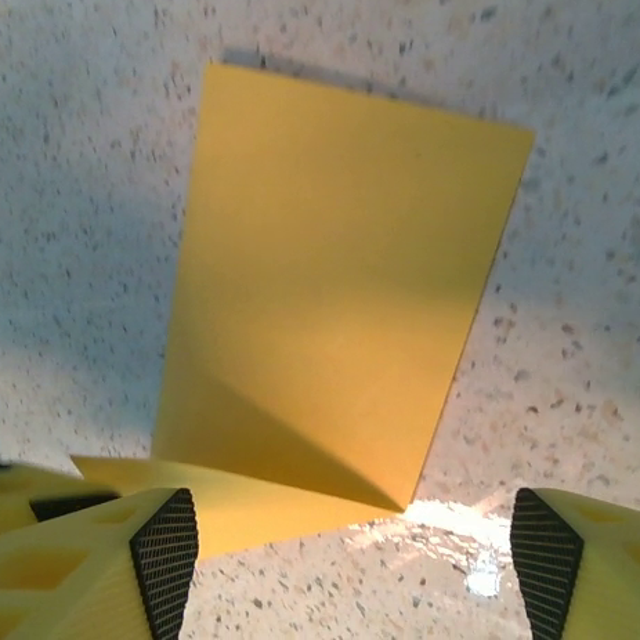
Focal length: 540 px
Prompt: Looking at this frame, how far are the fingertips from the paper seen at column 346, row 221?
Response: Roughly 3.1 inches

